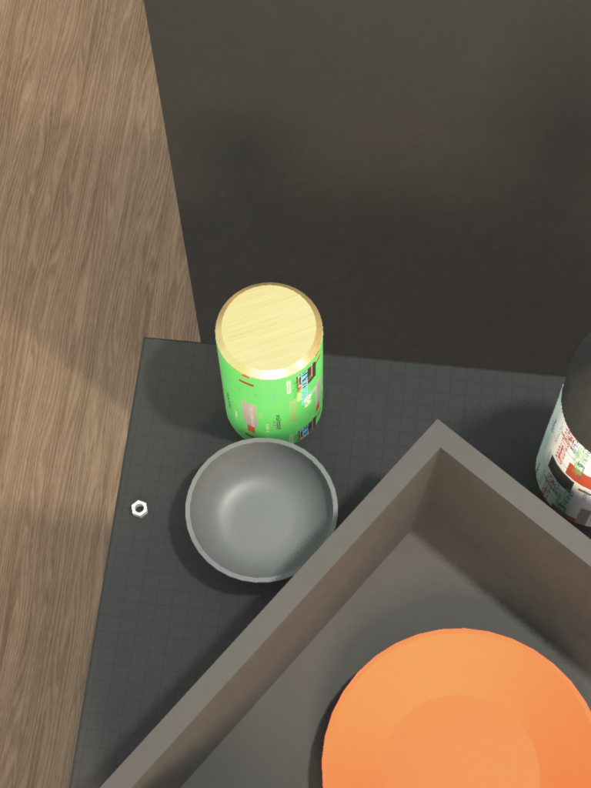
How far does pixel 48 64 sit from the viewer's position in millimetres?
2125

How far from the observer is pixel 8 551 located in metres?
1.842

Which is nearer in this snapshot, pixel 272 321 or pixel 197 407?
pixel 272 321

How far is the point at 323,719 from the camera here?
942 millimetres

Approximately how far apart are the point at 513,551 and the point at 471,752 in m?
0.127

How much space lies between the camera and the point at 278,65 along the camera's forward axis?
1039mm

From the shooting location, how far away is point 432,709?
0.940 metres

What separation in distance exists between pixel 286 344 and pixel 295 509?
0.135 metres

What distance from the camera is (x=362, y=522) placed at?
87.0cm

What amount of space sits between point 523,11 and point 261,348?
27.4cm

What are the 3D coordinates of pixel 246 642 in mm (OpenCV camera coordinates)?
(-27, 139, 844)

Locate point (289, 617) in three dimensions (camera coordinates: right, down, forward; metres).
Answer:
(-0.003, 0.127, 0.857)

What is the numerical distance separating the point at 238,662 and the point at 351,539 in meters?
0.095

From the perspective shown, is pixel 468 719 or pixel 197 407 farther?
pixel 197 407

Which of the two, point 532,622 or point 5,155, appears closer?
point 532,622

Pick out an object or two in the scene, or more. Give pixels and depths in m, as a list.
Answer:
- bowl [261,509]: 0.999 m

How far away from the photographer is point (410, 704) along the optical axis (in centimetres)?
94.0

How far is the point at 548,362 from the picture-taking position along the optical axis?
1424mm
